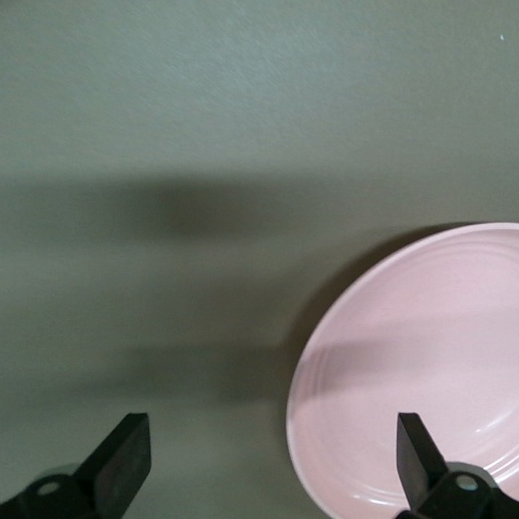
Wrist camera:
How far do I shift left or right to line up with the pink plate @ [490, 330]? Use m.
Right by 0.118 m.
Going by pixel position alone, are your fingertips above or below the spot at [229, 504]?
Above.
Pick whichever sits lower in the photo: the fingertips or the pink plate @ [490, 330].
The fingertips.
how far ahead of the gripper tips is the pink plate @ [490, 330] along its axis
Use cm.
7.5 cm.
